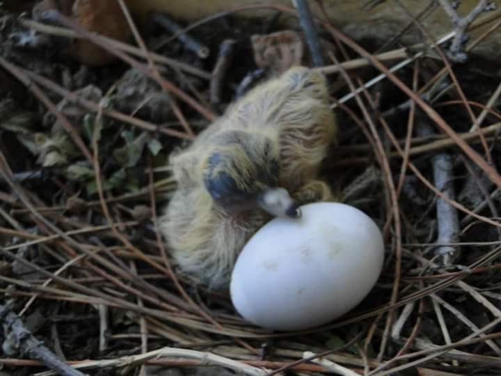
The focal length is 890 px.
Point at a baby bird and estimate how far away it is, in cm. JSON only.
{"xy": [248, 171], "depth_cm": 17.0}
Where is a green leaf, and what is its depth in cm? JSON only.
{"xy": [131, 150], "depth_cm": 20.3}
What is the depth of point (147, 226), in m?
0.196
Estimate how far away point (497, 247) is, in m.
0.157
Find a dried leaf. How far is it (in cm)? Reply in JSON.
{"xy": [277, 51], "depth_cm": 20.1}
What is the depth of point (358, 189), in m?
0.186
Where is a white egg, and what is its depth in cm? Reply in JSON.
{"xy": [307, 268], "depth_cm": 15.9}
